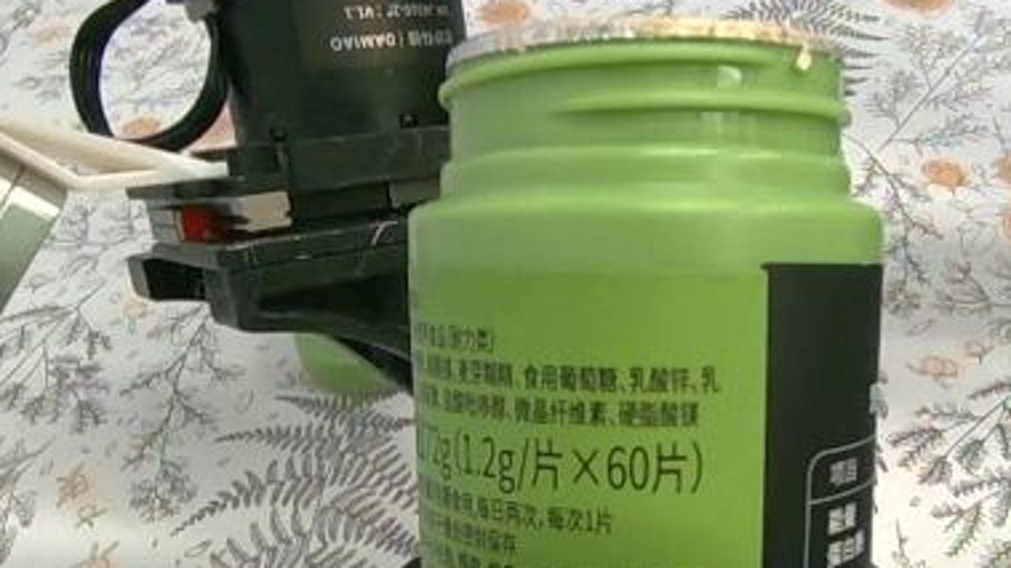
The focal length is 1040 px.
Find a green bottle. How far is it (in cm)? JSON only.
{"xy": [604, 326], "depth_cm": 8.8}
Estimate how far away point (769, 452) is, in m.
0.093
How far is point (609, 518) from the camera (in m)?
0.091
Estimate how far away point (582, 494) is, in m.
0.091
